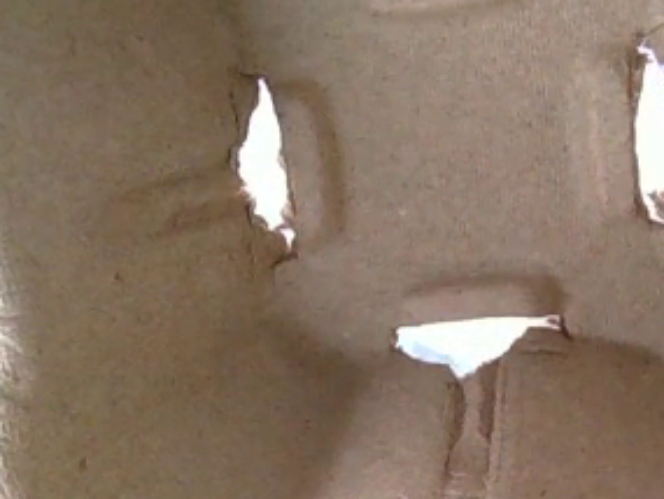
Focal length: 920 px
Query: Where along the depth axis is the brown pulp cup carrier seen at <474, 259>, counting from the camera, in centimeters? Just the number.
Result: 11.3
Query: Find the depth of the surface at <287, 211>. Answer in centimeters. Just the number.
Result: 11.4
Query: Depth of the surface at <511, 45> from the viewer, in centimeters? Just the number.
Result: 10.7
Query: please estimate depth for the surface at <390, 378>
Answer in centimeters. Just the number.
Result: 11.5
Query: How far does the camera sit from the surface at <257, 208>, in centimeters? Just the number.
Result: 11.3
